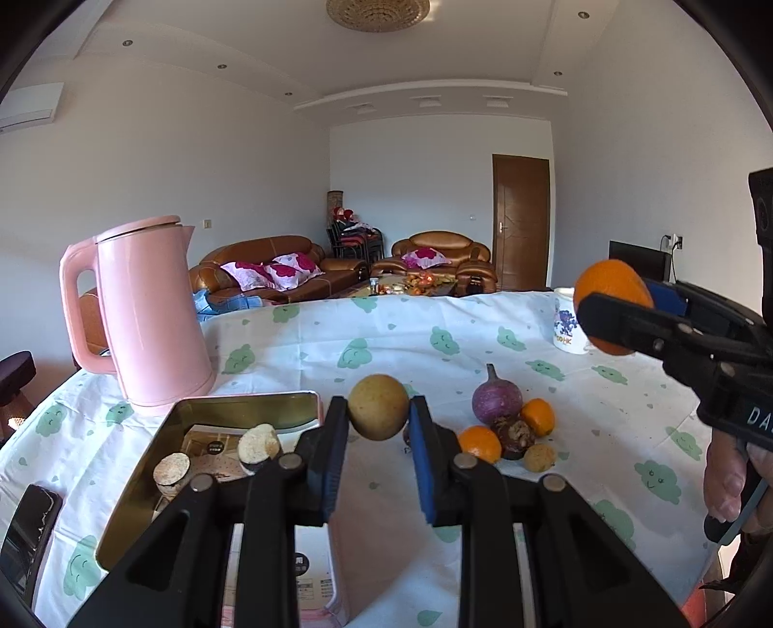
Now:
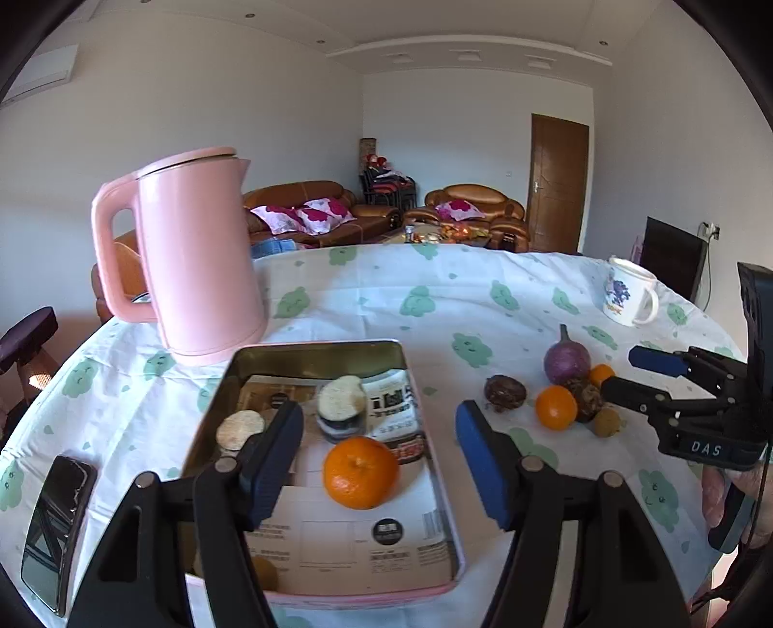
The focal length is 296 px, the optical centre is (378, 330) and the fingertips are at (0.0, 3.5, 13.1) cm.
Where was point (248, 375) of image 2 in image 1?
[190, 425]
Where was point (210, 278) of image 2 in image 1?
[159, 337]
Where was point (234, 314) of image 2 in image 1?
[181, 370]
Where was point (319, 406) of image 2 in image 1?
[239, 451]
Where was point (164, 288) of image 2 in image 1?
[121, 344]
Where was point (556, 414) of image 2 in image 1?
[478, 453]
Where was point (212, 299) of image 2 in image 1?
[161, 355]
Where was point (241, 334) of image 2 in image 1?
[188, 388]
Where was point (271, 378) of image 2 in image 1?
[209, 428]
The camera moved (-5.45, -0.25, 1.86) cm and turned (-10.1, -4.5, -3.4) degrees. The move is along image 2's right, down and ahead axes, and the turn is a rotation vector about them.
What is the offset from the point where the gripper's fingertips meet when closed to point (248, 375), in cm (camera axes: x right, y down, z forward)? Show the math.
Match in image 1: (190, 425)
Lens distortion: too large to triangulate
Depth ≈ 25.5 cm
Right of the camera ≈ -12.1 cm
Down from the camera ≈ 4.2 cm
From the fingertips = (right, down, depth) - fingertips = (-12.1, 4.2, 25.5) - (0.0, 3.5, 13.1) = (-12.1, 0.7, 12.4) cm
Between the fingers? no
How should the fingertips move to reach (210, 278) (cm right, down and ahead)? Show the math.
Match in image 1: (159, 337)
Lens distortion: too large to triangulate
Depth ≈ 26.9 cm
Right of the camera ≈ -17.4 cm
Down from the camera ≈ -5.4 cm
From the fingertips = (right, down, depth) - fingertips = (-17.4, -5.4, 26.9) - (0.0, 3.5, 13.1) = (-17.4, -8.9, 13.8) cm
Between the fingers? no
